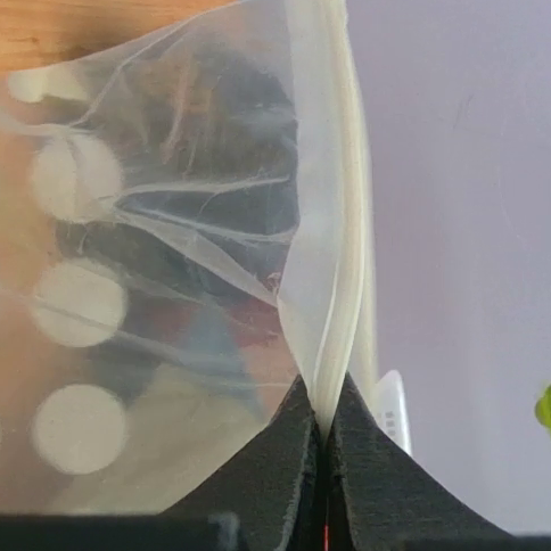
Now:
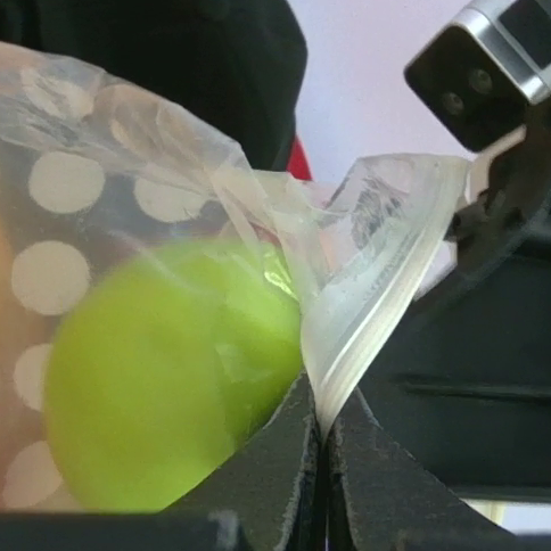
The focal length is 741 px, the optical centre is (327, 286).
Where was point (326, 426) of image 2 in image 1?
on the gripper
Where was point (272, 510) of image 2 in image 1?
on the gripper
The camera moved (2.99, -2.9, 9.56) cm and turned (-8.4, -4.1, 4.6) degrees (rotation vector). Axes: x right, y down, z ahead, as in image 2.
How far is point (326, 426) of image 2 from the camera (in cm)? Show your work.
Same point in image 1: it moves with the camera, so can't triangulate
Depth: about 11.4 cm
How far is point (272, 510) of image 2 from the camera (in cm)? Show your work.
Same point in image 1: it moves with the camera, so can't triangulate
Depth: about 7.9 cm
